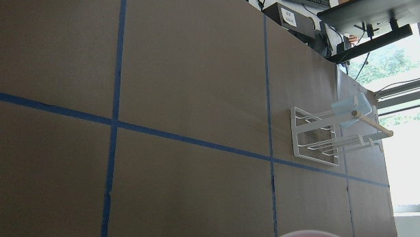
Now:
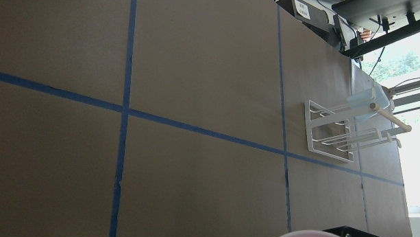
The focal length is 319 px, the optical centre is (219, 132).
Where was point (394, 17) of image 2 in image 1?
[378, 24]
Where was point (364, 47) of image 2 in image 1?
[349, 53]
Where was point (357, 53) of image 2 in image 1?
[344, 59]
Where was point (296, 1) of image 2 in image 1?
[282, 9]
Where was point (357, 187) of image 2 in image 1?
[342, 190]
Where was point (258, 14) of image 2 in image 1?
[245, 24]
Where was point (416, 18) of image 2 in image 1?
[399, 25]
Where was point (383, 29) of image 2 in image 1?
[367, 35]
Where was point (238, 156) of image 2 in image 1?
[225, 164]
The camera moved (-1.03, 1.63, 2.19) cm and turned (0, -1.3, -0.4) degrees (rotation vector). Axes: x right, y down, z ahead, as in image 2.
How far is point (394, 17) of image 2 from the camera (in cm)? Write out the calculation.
In image 1: (378, 24)
Lens distortion: small
With the camera's turn undone = (378, 24) rotated by (0, 1.3, 0.4) degrees = (388, 24)
Shift in y = 24 − 17 = 7 px, too small to triangulate
Estimated depth ≈ 113.0 cm
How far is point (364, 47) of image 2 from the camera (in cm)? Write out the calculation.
In image 1: (349, 53)
Lens distortion: small
With the camera's turn undone = (349, 53) rotated by (0, 1.3, 0.4) degrees = (358, 53)
Shift in x = 358 − 364 = -6 px, too small to triangulate
Estimated depth ≈ 119.3 cm
